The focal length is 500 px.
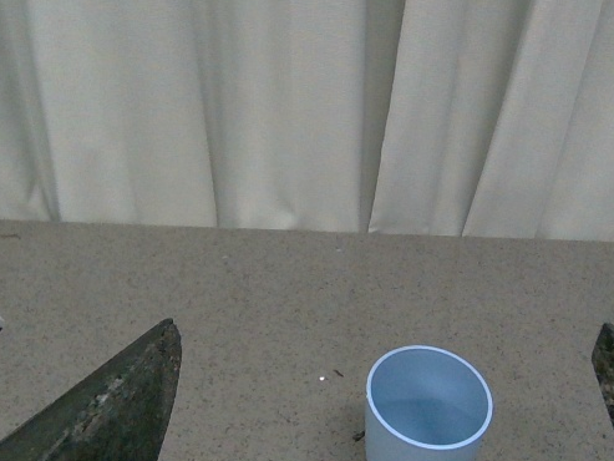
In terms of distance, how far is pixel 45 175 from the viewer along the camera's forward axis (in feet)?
2.137

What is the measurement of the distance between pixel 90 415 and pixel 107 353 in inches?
17.31

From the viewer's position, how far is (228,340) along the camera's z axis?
48.5 cm

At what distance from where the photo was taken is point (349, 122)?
0.581 m

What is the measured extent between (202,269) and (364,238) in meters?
0.208

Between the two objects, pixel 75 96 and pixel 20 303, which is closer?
pixel 20 303

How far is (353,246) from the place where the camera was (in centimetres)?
63.1

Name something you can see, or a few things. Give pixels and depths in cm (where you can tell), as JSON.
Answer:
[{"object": "blue cup", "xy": [425, 440]}, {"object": "speckled grey table", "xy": [249, 300], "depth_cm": 53.7}]

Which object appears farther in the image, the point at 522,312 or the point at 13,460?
the point at 522,312

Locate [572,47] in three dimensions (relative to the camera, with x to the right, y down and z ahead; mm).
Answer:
(280, -193, 512)

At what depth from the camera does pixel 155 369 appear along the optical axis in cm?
8.6

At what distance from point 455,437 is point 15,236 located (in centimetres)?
57.5

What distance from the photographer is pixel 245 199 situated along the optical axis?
2.155ft

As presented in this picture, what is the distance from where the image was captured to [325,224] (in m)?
0.657

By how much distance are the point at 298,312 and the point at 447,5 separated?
0.351 metres

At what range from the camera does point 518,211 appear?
24.57 inches

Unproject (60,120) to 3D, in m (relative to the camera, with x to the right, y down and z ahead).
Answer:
(-0.285, -0.128, 0.596)
